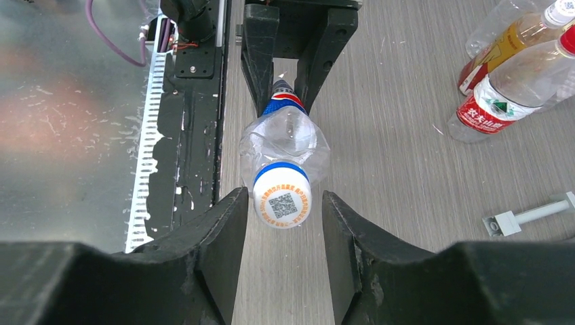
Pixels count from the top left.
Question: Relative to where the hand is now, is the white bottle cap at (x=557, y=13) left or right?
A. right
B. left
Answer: A. right

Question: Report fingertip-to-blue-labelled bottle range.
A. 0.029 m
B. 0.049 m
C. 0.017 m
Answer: B. 0.049 m

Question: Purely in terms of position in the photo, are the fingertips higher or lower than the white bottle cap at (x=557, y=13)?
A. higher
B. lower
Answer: B. lower

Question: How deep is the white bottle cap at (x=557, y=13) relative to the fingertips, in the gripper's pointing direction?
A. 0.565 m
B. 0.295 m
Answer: B. 0.295 m

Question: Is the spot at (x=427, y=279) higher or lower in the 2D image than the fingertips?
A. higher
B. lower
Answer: B. lower

